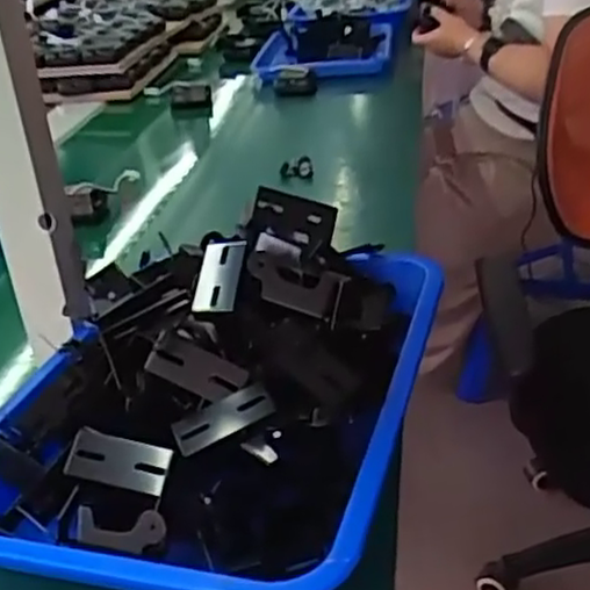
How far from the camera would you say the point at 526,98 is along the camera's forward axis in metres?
1.427

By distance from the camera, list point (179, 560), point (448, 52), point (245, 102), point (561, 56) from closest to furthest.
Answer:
point (179, 560) < point (561, 56) < point (245, 102) < point (448, 52)

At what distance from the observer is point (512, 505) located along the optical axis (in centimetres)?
153.3

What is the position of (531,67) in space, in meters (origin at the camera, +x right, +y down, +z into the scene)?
(0.391, -0.374, 1.367)

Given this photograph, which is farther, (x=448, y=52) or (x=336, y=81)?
(x=448, y=52)

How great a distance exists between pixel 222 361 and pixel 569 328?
881 mm

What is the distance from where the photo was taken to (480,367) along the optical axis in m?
1.734

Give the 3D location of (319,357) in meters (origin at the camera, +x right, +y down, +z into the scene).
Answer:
(0.015, 0.037, 0.474)

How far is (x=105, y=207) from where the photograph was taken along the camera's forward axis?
3.289 feet

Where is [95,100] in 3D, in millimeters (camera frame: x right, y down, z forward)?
(-350, -340, 1420)

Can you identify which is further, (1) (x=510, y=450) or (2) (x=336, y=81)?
(1) (x=510, y=450)

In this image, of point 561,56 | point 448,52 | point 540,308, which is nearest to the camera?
point 561,56

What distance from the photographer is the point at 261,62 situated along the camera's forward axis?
4.785 feet

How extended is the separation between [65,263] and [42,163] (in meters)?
0.072

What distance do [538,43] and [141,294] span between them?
1.042 meters

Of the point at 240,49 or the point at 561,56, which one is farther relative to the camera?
the point at 240,49

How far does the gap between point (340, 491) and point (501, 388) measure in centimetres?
135.2

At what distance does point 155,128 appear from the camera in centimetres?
150.8

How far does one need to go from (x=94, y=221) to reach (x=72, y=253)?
15.01 inches

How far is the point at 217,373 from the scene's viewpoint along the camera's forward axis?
46.7cm

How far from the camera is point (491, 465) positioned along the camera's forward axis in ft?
5.159

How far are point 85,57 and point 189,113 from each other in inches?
8.80

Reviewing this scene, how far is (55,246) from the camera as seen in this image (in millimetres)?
576
